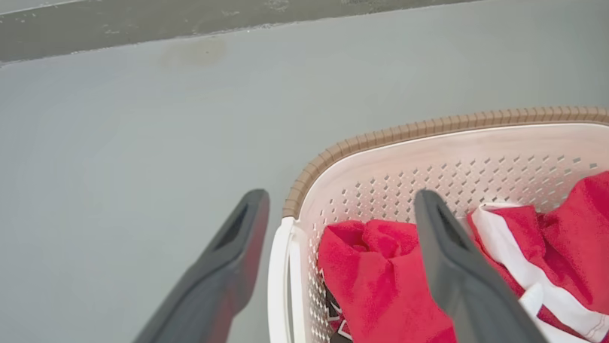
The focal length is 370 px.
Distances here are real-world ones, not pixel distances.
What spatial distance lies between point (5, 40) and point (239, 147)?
1.273 ft

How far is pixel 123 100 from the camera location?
49.3cm

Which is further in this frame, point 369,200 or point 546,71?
point 546,71

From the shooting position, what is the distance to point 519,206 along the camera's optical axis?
1.035 ft

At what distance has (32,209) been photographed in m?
0.42

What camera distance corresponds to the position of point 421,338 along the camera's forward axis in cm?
23.6

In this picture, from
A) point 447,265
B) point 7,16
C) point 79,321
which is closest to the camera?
point 447,265

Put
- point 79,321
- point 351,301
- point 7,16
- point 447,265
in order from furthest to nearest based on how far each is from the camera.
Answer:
point 7,16
point 79,321
point 351,301
point 447,265

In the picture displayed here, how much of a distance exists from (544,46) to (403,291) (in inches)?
16.28

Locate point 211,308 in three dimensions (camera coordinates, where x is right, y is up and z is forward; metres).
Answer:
(-0.018, -0.027, 0.072)

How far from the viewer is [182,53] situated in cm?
52.7

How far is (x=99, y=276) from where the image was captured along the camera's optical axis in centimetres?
37.3

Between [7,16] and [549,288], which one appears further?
[7,16]

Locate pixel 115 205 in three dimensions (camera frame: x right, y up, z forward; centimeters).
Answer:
(-20.7, -3.7, 41.2)

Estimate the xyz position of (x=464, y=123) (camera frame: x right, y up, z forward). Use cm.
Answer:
(11.6, 3.5, 26.0)

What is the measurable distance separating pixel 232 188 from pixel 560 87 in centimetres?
40.8

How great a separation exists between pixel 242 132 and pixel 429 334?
0.30m

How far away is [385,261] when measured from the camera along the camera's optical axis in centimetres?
24.8

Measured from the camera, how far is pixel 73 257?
0.39 metres

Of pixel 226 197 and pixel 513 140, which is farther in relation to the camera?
pixel 226 197

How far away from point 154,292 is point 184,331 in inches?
12.93

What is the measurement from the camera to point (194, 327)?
0.07 m

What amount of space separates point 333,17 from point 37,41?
0.42m
